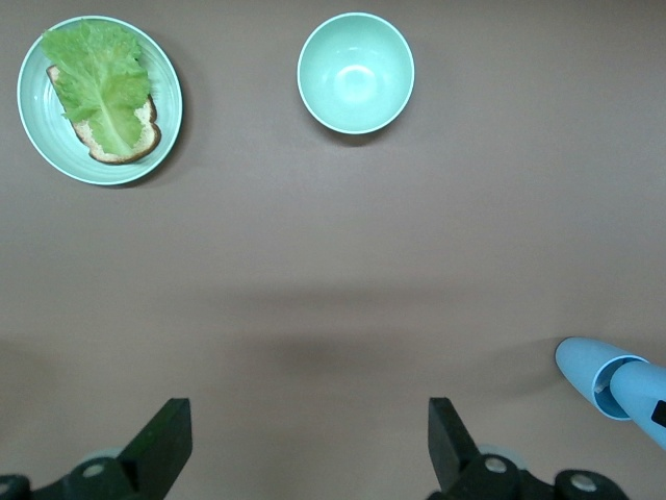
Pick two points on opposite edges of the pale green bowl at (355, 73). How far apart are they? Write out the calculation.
Actual size ≈ 13.9 cm
Edge pixels: (303, 47), (408, 99)
Size in the image = √((408 − 303)² + (99 − 47)²) = 117 px
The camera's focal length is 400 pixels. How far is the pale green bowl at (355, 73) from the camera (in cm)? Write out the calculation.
Depth = focal length × actual size / size in the image = 400 × 13.9 / 117 = 47.5 cm
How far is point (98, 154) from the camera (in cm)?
50.0
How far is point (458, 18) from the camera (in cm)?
50.9
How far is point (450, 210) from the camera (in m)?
0.539
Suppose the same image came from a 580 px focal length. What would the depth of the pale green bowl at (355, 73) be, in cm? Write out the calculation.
Depth = focal length × actual size / size in the image = 580 × 13.9 / 117 = 68.9 cm
